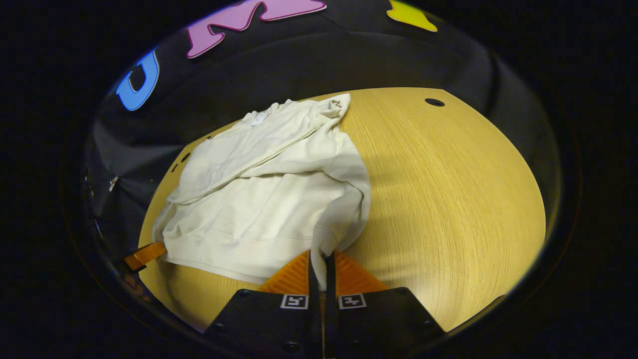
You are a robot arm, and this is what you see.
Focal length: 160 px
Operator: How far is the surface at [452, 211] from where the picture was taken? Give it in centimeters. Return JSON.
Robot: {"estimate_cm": 13.6}
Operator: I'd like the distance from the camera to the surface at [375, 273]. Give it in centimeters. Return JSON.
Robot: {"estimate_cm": 12.4}
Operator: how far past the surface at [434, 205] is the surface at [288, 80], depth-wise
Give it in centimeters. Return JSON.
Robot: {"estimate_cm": 20.8}
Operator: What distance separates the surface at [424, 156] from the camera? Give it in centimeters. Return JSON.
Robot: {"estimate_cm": 19.5}
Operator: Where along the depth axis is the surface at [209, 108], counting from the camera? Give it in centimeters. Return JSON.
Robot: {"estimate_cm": 38.7}
